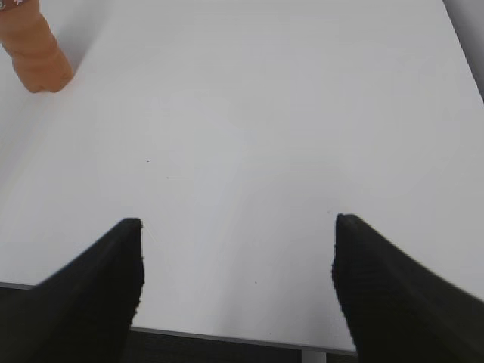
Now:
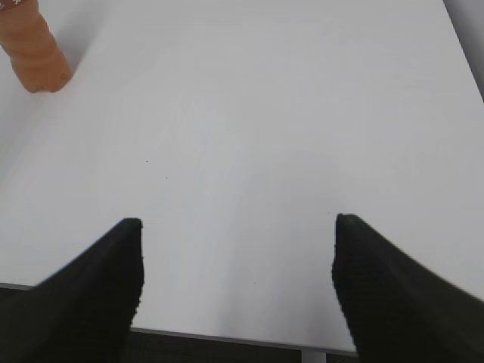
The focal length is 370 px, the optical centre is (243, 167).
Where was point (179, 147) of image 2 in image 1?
[180, 147]
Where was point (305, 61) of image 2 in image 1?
[306, 61]
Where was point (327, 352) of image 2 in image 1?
[328, 351]
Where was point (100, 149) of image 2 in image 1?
[101, 149]
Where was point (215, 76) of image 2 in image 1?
[216, 77]
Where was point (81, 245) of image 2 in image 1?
[82, 245]
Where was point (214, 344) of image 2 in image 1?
[214, 344]
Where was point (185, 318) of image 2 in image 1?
[186, 318]
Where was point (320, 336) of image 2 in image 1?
[320, 337]
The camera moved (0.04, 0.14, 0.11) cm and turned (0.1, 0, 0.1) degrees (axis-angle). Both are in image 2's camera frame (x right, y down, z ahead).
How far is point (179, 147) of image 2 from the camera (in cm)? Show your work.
Match in image 1: (180, 147)
Lens distortion: small
With the camera's turn undone = (180, 147) rotated by (-0.1, 0, -0.1) degrees = (180, 148)
Disparity in x = 180 − 179 = 1 px, too small to triangulate
Depth ≈ 42.3 cm
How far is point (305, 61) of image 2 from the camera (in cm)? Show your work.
Match in image 1: (306, 61)
Lens distortion: small
With the camera's turn undone = (306, 61) rotated by (-0.1, 0, -0.1) degrees = (306, 62)
Disparity in x = 306 − 305 = 1 px, too small to triangulate
Depth ≈ 51.3 cm
